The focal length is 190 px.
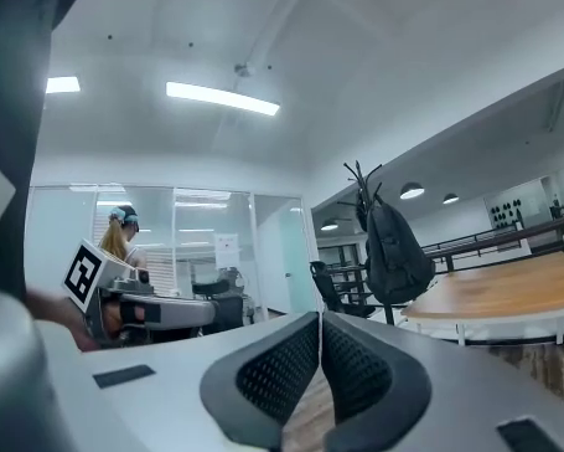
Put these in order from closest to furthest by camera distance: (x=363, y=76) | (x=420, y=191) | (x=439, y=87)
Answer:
(x=439, y=87) < (x=363, y=76) < (x=420, y=191)

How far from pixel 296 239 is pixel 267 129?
193.6 centimetres

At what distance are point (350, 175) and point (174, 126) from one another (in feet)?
8.64

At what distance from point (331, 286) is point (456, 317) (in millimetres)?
1452

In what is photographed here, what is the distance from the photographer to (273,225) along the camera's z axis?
10.237ft

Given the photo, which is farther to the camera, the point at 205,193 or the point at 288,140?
the point at 288,140

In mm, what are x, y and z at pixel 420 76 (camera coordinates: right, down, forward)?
(1477, -1748, 1403)

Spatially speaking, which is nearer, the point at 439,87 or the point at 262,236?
the point at 439,87

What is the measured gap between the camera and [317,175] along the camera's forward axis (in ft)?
10.41

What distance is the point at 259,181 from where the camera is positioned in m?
3.00

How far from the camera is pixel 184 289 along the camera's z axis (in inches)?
87.58

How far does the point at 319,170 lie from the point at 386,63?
195.7 cm

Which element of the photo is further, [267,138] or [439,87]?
[267,138]

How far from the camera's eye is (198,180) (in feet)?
8.54

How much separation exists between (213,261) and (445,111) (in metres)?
3.18

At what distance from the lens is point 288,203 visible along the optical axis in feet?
10.75

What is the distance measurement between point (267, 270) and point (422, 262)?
251.5cm

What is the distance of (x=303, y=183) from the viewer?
3.35m

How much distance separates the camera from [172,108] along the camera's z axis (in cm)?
220.6

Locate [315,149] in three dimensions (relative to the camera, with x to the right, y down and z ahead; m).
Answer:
(0.571, -1.393, 3.228)

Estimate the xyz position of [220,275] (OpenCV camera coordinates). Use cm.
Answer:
(-82.5, 63.5, 245.5)

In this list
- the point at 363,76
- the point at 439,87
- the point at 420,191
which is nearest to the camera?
the point at 439,87

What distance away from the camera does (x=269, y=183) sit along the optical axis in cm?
306.6
